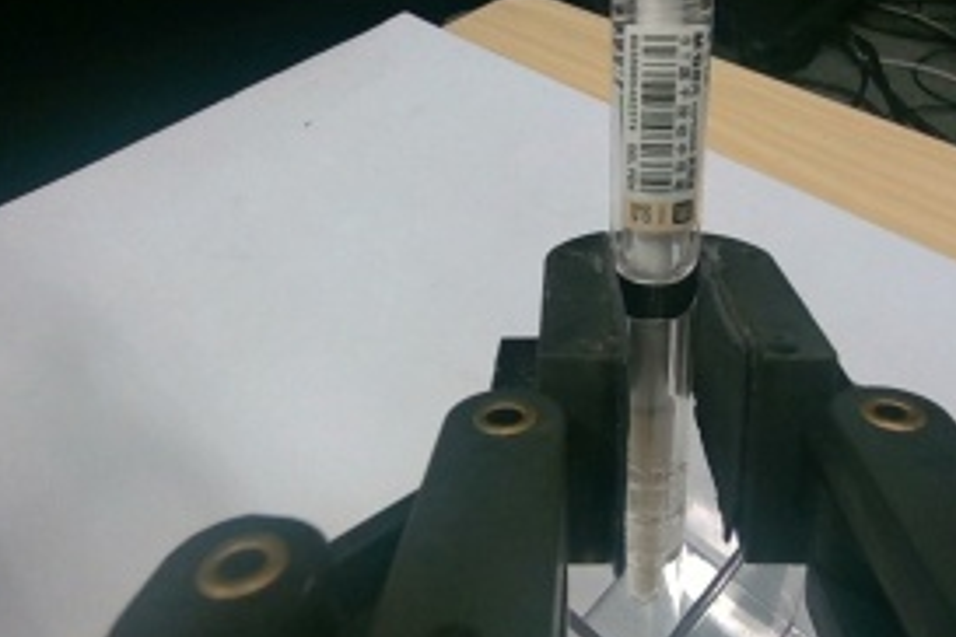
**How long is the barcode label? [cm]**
Estimated 2.3 centimetres.

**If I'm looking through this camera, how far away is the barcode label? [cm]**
About 8.0 centimetres from the camera.

